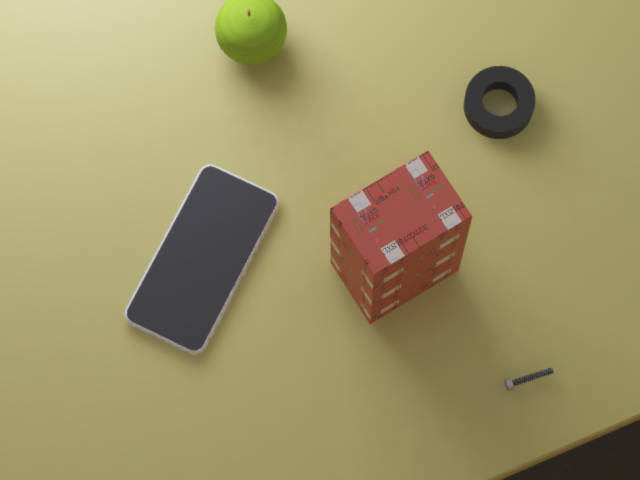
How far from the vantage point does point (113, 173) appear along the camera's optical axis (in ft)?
5.053

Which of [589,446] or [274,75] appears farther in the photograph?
[589,446]

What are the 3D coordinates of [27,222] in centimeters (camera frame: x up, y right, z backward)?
(1.5, -25.5, -152.9)

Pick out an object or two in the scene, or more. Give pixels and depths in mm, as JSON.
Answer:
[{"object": "phone", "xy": [202, 259], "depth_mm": 1509}]

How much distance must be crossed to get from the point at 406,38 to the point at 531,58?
0.113m

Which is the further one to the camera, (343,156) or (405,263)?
(343,156)

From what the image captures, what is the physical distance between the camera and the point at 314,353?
4.902 feet

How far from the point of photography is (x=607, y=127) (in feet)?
5.076

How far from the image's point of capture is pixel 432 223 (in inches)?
53.29

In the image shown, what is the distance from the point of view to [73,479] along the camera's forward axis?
1.467 metres

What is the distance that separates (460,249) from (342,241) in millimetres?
108

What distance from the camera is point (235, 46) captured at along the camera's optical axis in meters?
1.522

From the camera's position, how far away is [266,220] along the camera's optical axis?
1518 millimetres

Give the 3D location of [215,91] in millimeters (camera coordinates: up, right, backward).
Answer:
(132, -93, -1560)

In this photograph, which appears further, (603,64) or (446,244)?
(603,64)

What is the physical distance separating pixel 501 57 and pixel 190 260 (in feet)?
1.092

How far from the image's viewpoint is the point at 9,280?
1514mm

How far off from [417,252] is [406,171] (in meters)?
0.064
